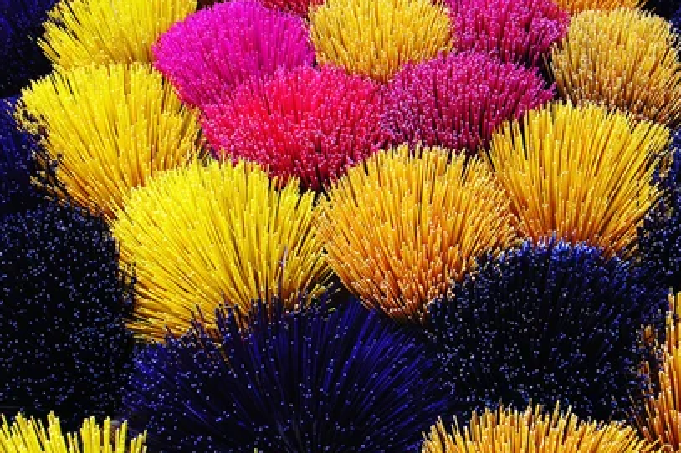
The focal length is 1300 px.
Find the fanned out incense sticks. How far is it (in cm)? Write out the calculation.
Location: (288, 391)
Edges: (128, 398), (445, 385)
Span in the image = sqrt((445 - 128)^2 + (398 - 385)^2) = 317 px
Real span: about 48.4 cm
Distance from the camera = focal length * real span / span in the image = 1300 * 48.4 / 317 = 198.5 cm
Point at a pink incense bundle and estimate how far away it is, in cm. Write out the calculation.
Location: (300, 124)
Edges: (203, 129), (380, 119)
Span in the image = sqrt((380 - 203)^2 + (129 - 119)^2) = 177 px
Real span: about 32.9 cm
Distance from the camera = focal length * real span / span in the image = 1300 * 32.9 / 177 = 241.6 cm
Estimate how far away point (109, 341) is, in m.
2.134
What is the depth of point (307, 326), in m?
2.041
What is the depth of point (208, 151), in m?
2.456
